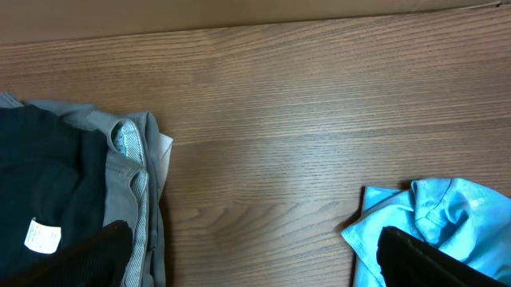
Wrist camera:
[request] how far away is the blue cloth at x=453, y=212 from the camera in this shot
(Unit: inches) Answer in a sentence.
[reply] The estimated depth of the blue cloth at x=453, y=212 from the camera is 12.3 in.
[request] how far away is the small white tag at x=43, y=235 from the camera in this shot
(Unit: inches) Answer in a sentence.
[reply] The estimated depth of the small white tag at x=43, y=235 from the camera is 9.9 in.
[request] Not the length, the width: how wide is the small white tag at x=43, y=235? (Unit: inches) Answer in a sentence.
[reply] To fit around the small white tag at x=43, y=235, the fingers should spread 1.2 in.
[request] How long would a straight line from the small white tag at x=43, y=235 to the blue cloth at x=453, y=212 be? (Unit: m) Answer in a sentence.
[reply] distance from the small white tag at x=43, y=235 to the blue cloth at x=453, y=212 is roughly 0.453 m
